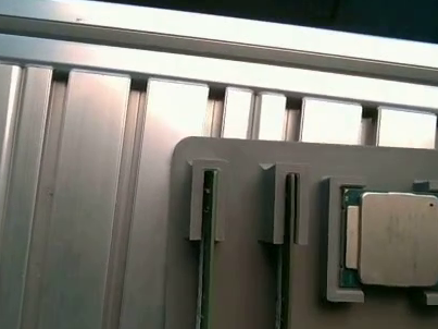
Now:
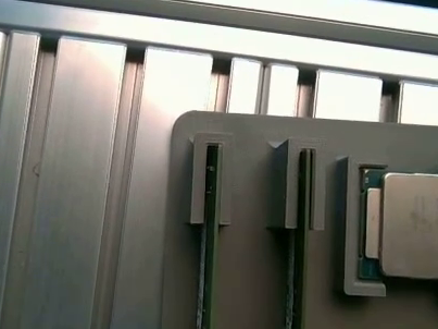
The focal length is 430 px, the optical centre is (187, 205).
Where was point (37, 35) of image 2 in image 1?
[50, 68]
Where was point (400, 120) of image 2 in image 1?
[378, 142]
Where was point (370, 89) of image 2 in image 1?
[351, 114]
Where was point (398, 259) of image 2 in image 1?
[374, 269]
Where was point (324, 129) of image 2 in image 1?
[309, 152]
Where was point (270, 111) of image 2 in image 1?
[260, 135]
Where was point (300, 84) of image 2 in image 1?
[288, 109]
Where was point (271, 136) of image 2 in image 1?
[261, 159]
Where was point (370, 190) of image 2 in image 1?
[349, 207]
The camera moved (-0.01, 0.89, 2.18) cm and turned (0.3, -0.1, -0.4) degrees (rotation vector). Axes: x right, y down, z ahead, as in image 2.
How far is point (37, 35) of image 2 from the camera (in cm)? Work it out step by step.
In image 1: (50, 68)
Lens distortion: small
Without the rotation = (50, 68) rotated by (-0.3, 0.1, 0.4) degrees = (52, 70)
Shift in y = 70 - 35 = 35 px
Pixels from centre = 70 - 205 = -135 px
Depth = (focal length · move down - pixels from centre · move ahead) / shift = (430 · 0.89 - (-135) · 2.18) / 35 = (382.7 - (-294.3)) / 35 = 677 / 35 = 19.3 cm
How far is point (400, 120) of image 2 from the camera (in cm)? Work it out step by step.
In image 1: (378, 142)
Lens distortion: small
Without the rotation = (378, 142) rotated by (-0.3, 0.1, 0.4) degrees = (379, 146)
Shift in y = 146 - 120 = 26 px
Pixels from centre = 146 - 205 = -59 px
Depth = (focal length · move down - pixels from centre · move ahead) / shift = (430 · 0.89 - (-59) · 2.18) / 26 = (382.7 - (-128.62)) / 26 = 511.32 / 26 = 19.7 cm
